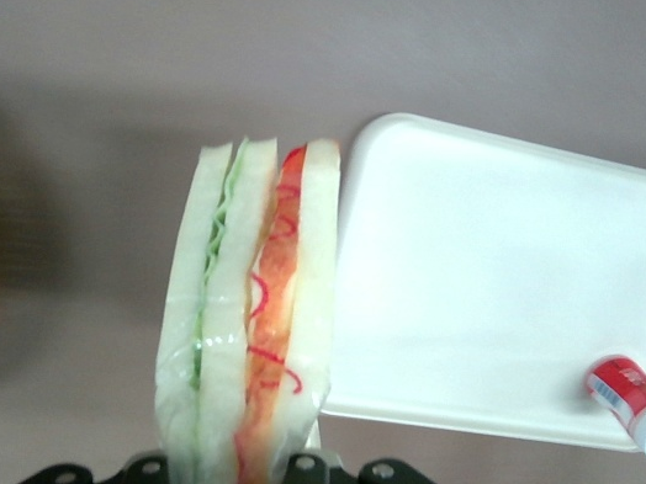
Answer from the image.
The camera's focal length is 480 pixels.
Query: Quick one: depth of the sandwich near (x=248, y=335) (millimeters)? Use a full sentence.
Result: The sandwich near (x=248, y=335) appears at a camera distance of 124 mm.
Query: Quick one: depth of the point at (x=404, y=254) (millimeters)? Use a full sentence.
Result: The point at (x=404, y=254) appears at a camera distance of 381 mm.
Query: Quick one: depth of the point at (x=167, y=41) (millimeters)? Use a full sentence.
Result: The point at (x=167, y=41) appears at a camera distance of 314 mm.
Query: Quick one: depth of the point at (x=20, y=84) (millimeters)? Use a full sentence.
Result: The point at (x=20, y=84) appears at a camera distance of 312 mm.
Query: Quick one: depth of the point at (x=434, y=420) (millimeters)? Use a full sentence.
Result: The point at (x=434, y=420) appears at a camera distance of 443 mm.
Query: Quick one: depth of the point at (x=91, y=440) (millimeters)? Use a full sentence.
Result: The point at (x=91, y=440) appears at a camera distance of 409 mm.
